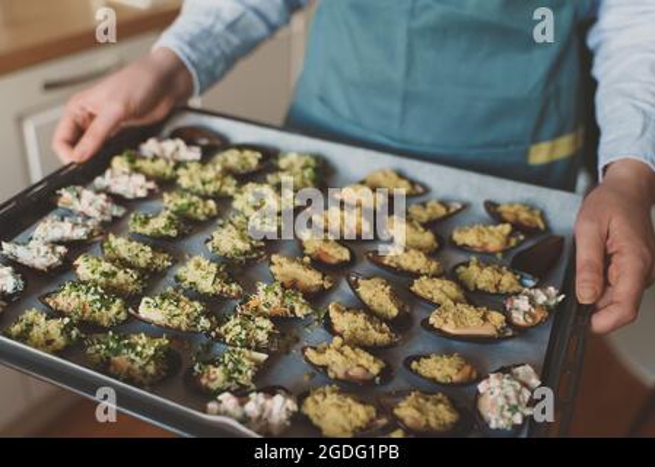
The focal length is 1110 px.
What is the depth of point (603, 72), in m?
1.147
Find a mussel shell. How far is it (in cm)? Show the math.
Pixel: (452, 432)
Edges: (380, 403), (473, 428)
Size in the image = sqrt((473 - 380)**2 + (428 - 403)**2) = 96 px
Actual size ~ 7.8 cm
Distance = focal length * actual size / size in the image = 1110 * 7.8 / 96 = 90.2 cm
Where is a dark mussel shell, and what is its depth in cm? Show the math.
Pixel: (469, 336)
Edges: (420, 326), (515, 336)
Size in the image = sqrt((515 - 420)**2 + (336 - 326)**2) = 96 px
Actual size ~ 8.5 cm
Distance = focal length * actual size / size in the image = 1110 * 8.5 / 96 = 98.3 cm
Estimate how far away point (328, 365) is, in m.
0.942
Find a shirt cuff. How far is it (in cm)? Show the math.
Pixel: (183, 57)
Edges: (164, 37), (200, 88)
Size in the image = sqrt((200 - 164)**2 + (88 - 37)**2) = 62 px
Actual size ~ 7.0 cm
Distance = focal length * actual size / size in the image = 1110 * 7.0 / 62 = 125.3 cm
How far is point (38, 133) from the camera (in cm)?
151.4
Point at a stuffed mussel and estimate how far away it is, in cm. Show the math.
Pixel: (133, 356)
Edges: (86, 349), (180, 365)
Size in the image = sqrt((180 - 86)**2 + (365 - 349)**2) = 95 px
Actual size ~ 7.9 cm
Distance = focal length * actual size / size in the image = 1110 * 7.9 / 95 = 92.3 cm
